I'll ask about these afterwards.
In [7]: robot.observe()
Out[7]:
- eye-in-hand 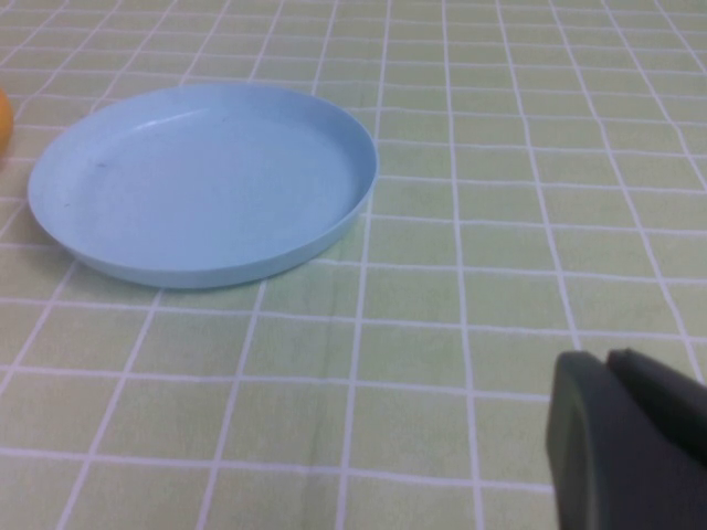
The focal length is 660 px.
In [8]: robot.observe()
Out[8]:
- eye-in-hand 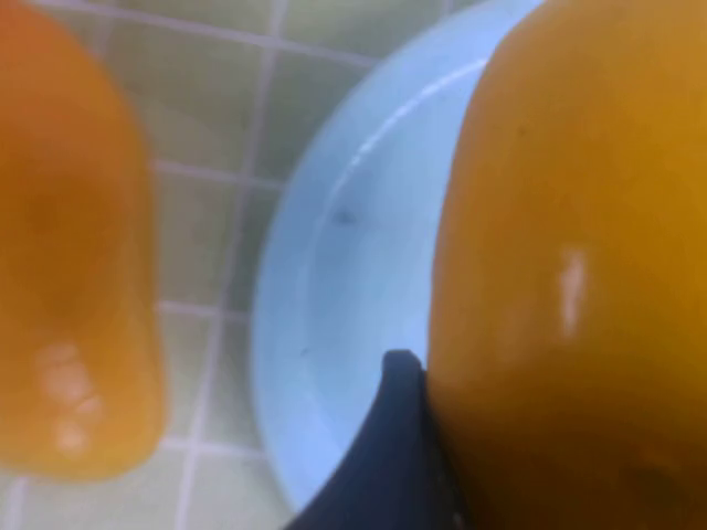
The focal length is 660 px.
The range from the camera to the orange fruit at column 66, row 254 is 13.7 cm.
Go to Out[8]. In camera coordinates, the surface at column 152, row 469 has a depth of 19.8 cm.
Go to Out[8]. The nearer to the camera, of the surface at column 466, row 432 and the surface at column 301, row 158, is the surface at column 466, row 432.
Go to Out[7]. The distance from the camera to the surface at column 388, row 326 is 30.3 cm.
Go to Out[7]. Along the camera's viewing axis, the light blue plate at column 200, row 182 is 37.6 cm out.
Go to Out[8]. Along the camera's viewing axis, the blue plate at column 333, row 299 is 19.4 cm out.
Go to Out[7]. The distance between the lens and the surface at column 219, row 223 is 35.0 cm.
